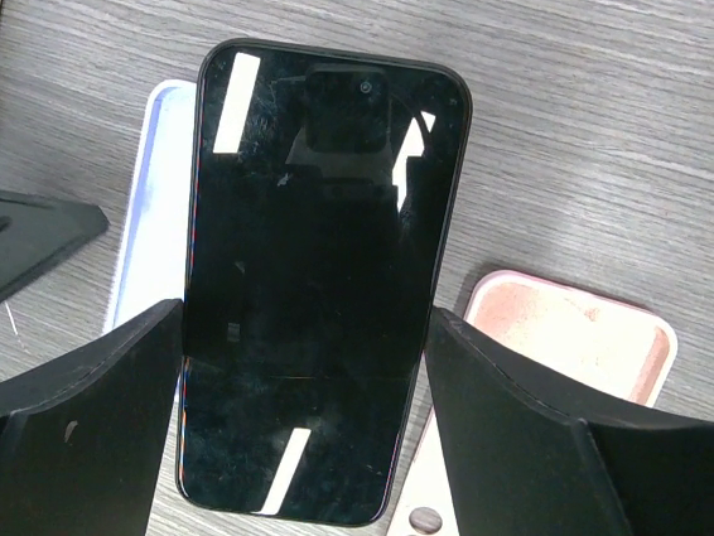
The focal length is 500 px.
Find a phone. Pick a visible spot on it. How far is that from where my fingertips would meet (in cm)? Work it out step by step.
Where the fingertips would meet: pixel (302, 320), depth ≈ 14.9 cm
Phone: pixel (328, 153), depth ≈ 13.0 cm
Forward = object depth − fingertip depth = 13.0 − 14.9 = -1.9 cm
Right of the fingertips ≈ 0.7 cm
Down from the fingertips ≈ -4.6 cm
Straight-line distance = √(forward² + right² + down²) = √((-1.9)² + 0.7² + (-4.6)²) = 5.0 cm
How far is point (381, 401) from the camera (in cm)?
14.6
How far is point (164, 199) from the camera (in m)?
0.24
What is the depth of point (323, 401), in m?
0.15
